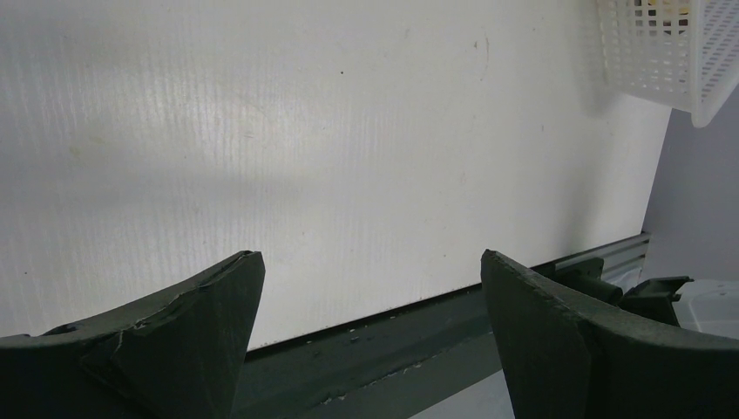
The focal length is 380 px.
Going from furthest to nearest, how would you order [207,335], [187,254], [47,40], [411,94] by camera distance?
[411,94]
[187,254]
[47,40]
[207,335]

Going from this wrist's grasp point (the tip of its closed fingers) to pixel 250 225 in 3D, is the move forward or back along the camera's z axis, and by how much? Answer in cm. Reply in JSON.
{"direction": "forward", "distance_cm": 9.7}

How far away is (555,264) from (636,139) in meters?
0.236

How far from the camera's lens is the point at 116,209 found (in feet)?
0.656

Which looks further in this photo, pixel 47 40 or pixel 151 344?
pixel 47 40

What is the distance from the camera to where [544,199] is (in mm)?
448

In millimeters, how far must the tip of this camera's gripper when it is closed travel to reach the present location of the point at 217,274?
58

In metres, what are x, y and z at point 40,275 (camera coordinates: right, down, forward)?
(-0.168, 0.031, 0.188)

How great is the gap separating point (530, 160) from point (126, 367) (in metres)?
0.414

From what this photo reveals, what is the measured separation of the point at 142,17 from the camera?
0.186 metres

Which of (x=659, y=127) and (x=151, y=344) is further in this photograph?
(x=659, y=127)

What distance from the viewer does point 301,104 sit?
246 mm

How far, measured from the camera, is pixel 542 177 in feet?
1.426

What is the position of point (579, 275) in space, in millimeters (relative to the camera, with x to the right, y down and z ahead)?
(287, 86, 527)

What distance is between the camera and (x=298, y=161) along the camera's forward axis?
10.00 inches

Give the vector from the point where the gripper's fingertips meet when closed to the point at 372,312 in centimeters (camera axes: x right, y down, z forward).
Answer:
(0.0, 6.7, 17.9)

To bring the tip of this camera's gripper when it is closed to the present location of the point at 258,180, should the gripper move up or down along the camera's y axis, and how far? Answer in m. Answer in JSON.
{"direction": "up", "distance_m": 0.040}

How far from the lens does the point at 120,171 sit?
19.7cm

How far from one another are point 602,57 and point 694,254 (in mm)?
449

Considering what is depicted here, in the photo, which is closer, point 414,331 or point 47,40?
point 47,40

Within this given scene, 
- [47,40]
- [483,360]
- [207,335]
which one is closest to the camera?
[207,335]

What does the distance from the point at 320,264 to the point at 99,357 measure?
0.731 ft

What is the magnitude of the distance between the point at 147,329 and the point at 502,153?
0.361 m

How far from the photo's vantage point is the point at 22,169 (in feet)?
0.572

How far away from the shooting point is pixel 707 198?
636mm

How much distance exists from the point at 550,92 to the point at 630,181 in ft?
0.942

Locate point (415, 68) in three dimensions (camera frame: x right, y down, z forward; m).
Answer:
(0.031, -0.112, 0.291)
